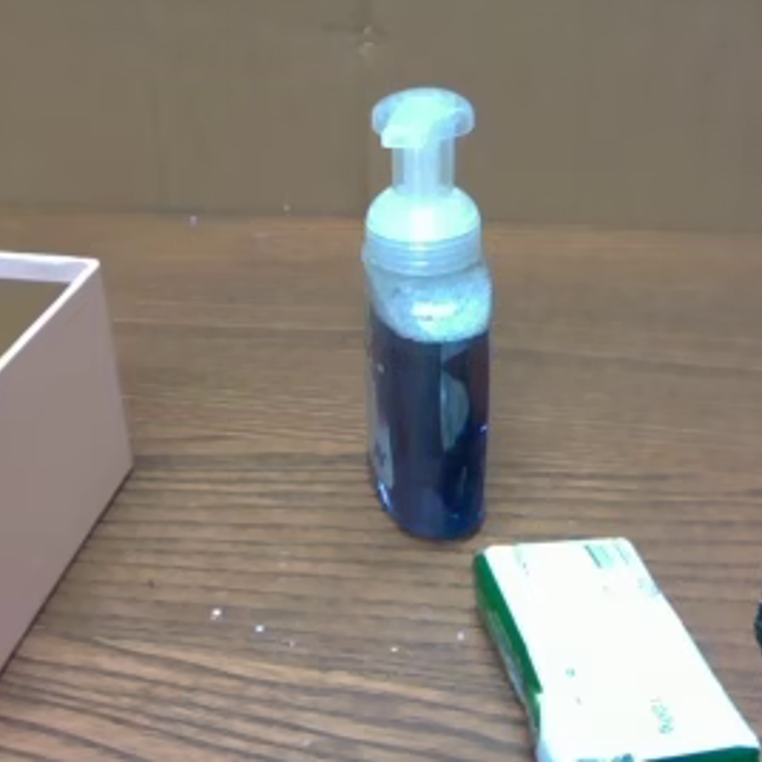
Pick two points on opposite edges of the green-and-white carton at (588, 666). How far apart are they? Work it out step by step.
Physical size ≈ 5.5 cm
Edges: (520, 694), (683, 629)
Apparent size = √((683 − 520)² + (694 − 629)²) = 175 px
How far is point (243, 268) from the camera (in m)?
0.585
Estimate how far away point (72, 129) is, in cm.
66.3
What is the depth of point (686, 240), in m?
0.587
